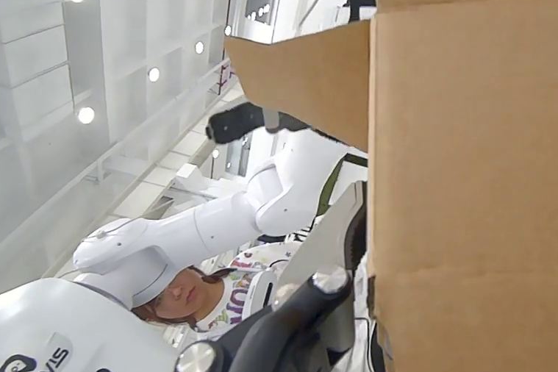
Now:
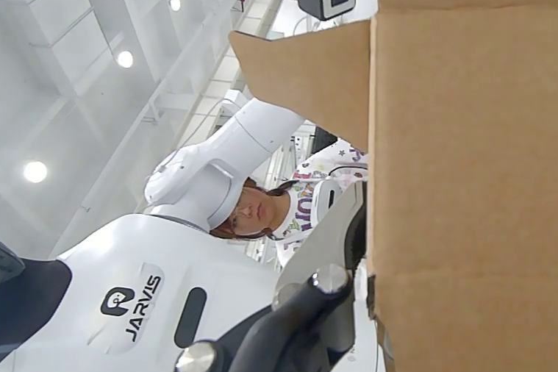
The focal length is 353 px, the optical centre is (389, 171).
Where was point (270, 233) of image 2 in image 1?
[193, 323]
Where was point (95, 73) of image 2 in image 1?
[49, 123]
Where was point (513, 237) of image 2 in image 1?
moved
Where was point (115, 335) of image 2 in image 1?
out of view
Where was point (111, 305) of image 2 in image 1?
out of view
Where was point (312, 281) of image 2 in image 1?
on the gripper
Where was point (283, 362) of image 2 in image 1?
on the gripper
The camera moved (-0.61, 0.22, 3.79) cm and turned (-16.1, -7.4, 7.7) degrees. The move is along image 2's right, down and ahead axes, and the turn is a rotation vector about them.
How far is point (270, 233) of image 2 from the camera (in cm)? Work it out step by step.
Same point in image 1: (193, 323)
Lens distortion: too large to triangulate
Depth by eye ≈ 102.7 cm
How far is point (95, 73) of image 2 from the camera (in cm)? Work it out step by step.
Same point in image 1: (49, 123)
Lens distortion: too large to triangulate
Depth by eye ≈ 419.0 cm
